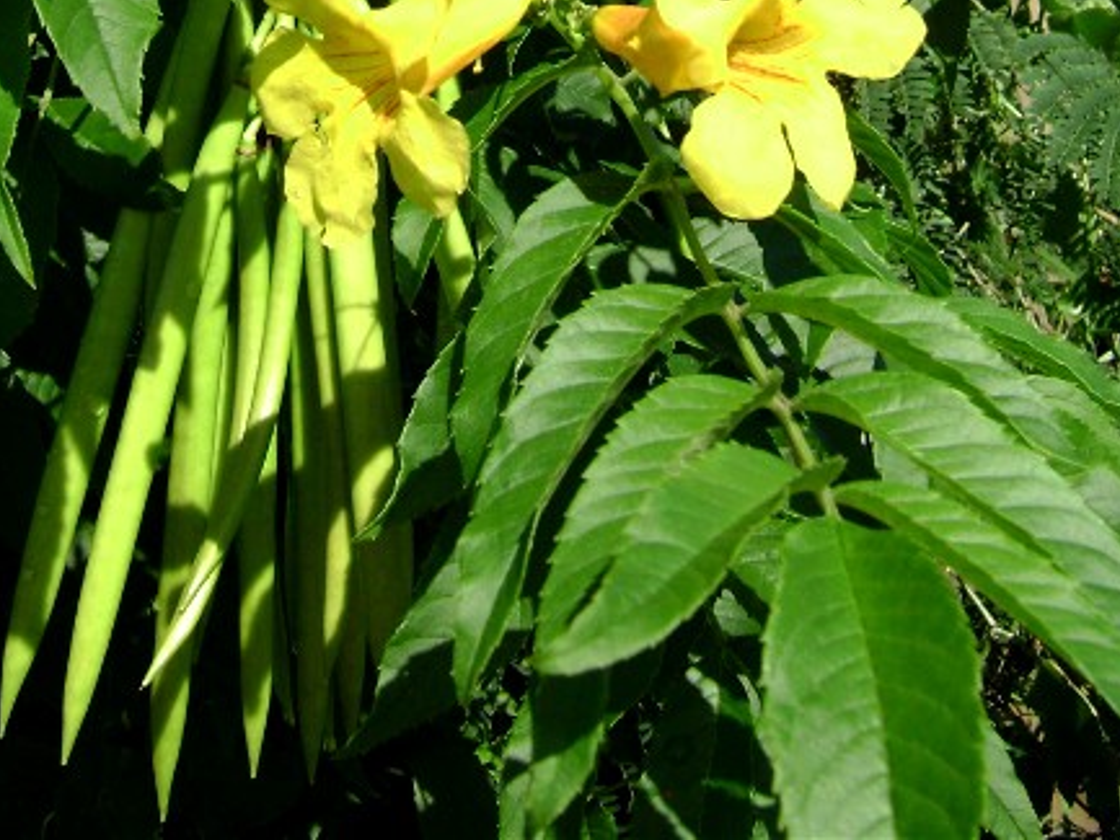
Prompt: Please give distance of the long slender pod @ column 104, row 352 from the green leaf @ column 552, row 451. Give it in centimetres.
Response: About 13.0cm.

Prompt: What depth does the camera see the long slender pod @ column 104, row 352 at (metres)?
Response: About 0.538m.

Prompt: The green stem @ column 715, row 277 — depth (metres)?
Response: About 0.516m.

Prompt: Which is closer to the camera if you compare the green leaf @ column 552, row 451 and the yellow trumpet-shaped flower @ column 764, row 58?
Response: The green leaf.

